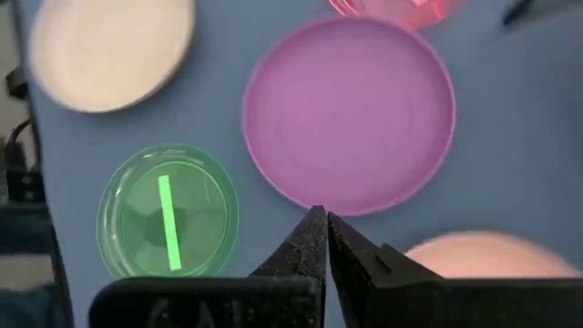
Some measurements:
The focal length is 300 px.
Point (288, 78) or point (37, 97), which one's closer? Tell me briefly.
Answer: Point (288, 78) sits closer.
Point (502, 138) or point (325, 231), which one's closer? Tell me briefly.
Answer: Point (325, 231) sits closer.
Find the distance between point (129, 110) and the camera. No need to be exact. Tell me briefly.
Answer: 0.34m or so.
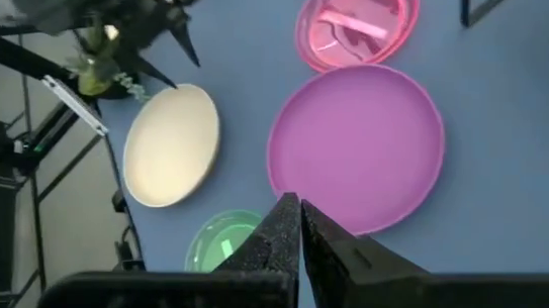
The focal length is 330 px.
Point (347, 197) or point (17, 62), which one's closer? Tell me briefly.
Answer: Point (347, 197) sits closer.
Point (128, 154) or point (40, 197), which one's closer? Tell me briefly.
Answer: Point (128, 154) sits closer.
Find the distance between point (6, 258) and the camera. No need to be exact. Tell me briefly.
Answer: 2.29m or so.
